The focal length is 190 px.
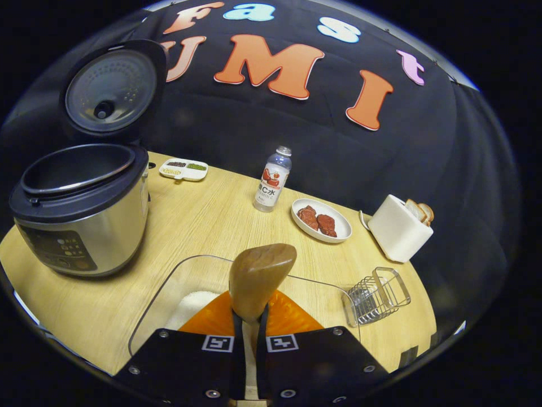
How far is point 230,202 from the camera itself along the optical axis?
0.476 meters

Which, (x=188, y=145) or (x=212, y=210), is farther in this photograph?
(x=188, y=145)

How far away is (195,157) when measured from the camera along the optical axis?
682mm

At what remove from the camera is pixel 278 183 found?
1.461 feet

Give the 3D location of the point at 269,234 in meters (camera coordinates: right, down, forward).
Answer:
(-0.002, 0.081, 0.405)

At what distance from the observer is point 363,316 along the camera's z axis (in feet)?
0.732

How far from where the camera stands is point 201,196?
1.494 ft

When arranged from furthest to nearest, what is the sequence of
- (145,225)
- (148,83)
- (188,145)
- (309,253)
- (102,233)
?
1. (188,145)
2. (309,253)
3. (145,225)
4. (148,83)
5. (102,233)

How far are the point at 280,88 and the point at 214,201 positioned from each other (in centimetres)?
50.8

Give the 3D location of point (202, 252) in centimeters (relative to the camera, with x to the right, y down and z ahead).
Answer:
(-12.0, 9.9, 29.2)

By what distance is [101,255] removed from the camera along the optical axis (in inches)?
4.99

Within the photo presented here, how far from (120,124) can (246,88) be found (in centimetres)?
49.2

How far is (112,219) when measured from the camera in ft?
0.442

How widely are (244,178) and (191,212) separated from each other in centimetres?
31.5

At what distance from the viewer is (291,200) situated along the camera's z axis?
60.8 cm

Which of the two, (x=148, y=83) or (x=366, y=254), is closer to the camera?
(x=148, y=83)

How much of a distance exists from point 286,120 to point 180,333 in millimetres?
692
